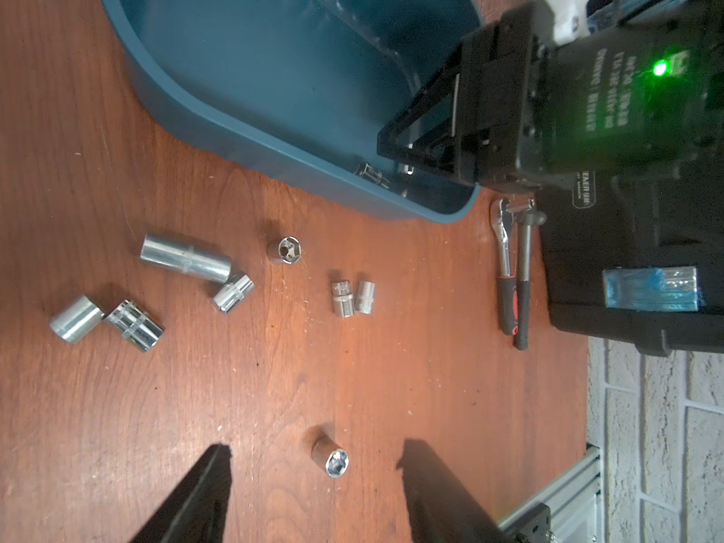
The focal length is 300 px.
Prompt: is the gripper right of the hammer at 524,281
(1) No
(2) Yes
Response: 1

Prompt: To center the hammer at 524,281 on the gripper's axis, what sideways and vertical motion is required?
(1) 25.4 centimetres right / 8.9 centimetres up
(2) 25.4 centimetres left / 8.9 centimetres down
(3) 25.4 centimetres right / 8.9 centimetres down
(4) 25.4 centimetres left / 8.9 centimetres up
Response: 3

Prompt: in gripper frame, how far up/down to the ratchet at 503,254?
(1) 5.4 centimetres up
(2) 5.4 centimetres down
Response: 2

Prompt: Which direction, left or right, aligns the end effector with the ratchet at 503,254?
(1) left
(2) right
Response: 2

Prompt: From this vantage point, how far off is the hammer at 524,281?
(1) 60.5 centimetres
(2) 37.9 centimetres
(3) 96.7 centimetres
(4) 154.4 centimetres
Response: 2

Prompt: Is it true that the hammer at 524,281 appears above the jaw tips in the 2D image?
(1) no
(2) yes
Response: 2

